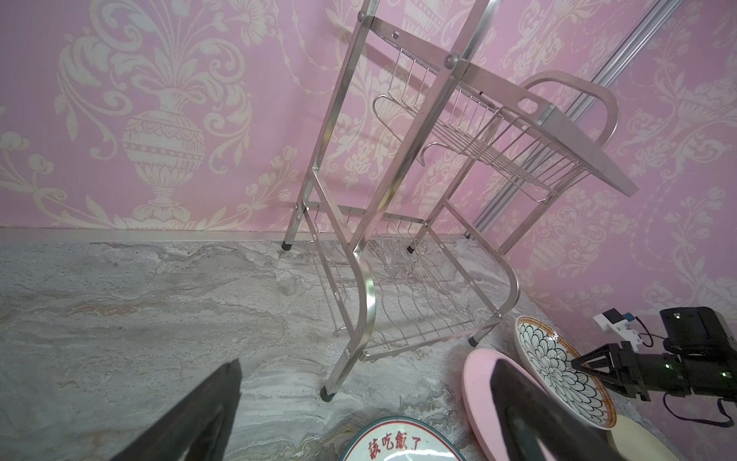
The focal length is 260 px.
what depth is the surface at x=364, y=106 at
A) 8.8 inches
B) 2.5 inches
C) 16.4 inches
D) 4.7 inches
-> C
what depth is the surface at x=562, y=221 at
A) 7.5 inches
B) 3.8 inches
C) 14.9 inches
D) 29.7 inches
-> D
what depth is the surface at x=491, y=78 at
A) 4.0 inches
B) 2.4 inches
C) 1.4 inches
D) 6.9 inches
-> D
what depth is the surface at x=628, y=280 at
A) 25.5 inches
B) 41.1 inches
C) 15.9 inches
-> A
what depth is the surface at x=437, y=402 at
A) 14.2 inches
B) 33.5 inches
C) 51.3 inches
D) 21.8 inches
-> A
what depth is the surface at x=242, y=442 at
A) 4.6 inches
B) 9.3 inches
C) 37.4 inches
D) 18.6 inches
-> B
